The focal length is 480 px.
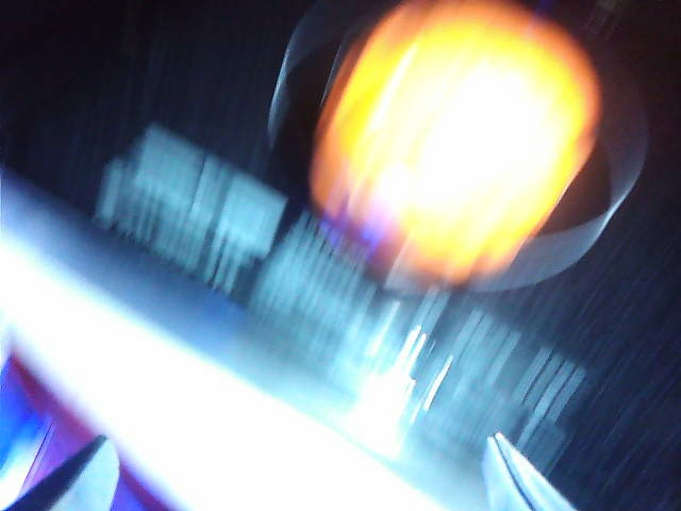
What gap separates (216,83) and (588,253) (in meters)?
0.161

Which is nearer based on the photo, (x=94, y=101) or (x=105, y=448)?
(x=105, y=448)

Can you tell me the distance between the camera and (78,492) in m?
0.076

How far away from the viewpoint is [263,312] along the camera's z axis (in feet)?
0.605

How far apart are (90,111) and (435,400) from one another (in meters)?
0.172

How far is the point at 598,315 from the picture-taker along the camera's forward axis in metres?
0.185

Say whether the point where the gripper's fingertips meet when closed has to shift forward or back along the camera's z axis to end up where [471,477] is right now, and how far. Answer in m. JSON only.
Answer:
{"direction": "forward", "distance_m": 0.065}

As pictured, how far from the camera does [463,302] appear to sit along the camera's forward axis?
0.185m

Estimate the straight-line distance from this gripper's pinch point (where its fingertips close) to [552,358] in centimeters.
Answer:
12.0

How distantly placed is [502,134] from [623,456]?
120 millimetres

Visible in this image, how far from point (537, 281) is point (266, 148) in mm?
119

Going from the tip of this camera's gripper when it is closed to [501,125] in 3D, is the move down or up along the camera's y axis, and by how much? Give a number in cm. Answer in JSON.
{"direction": "up", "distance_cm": 7.1}

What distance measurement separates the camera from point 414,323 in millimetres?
182

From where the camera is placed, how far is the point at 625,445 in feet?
0.548

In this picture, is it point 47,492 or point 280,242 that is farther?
point 280,242

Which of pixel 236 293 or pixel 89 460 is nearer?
pixel 89 460

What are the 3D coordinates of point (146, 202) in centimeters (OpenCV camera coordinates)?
(-7.9, -2.0, 19.1)

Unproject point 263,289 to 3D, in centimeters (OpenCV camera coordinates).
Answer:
(-3.2, 1.4, 18.6)

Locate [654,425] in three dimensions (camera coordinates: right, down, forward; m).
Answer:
(0.108, 0.060, 0.170)

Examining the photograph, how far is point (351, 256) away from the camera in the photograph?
18.9 cm

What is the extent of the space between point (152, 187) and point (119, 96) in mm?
39

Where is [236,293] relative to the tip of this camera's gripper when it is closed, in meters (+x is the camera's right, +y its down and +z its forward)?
(-0.033, -0.022, 0.091)

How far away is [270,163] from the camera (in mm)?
195

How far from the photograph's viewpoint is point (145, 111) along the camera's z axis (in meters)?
0.194

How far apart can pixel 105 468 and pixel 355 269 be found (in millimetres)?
117
